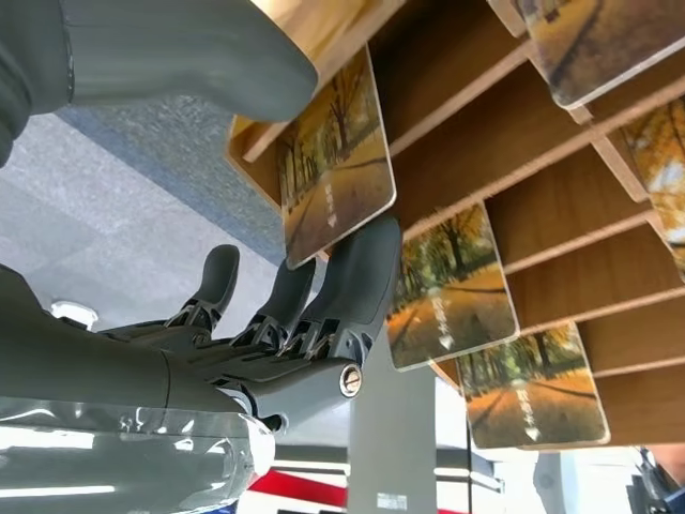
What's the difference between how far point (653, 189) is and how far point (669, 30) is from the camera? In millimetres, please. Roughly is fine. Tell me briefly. 33mm farther.
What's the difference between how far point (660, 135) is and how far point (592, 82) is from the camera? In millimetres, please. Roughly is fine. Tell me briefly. 25mm farther.
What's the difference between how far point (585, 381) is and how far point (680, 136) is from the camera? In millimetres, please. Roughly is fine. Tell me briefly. 50mm farther.
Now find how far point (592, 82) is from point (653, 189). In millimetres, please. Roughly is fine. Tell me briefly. The distance is about 42mm.
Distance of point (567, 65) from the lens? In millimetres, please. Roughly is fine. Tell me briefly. 101mm, roughly.
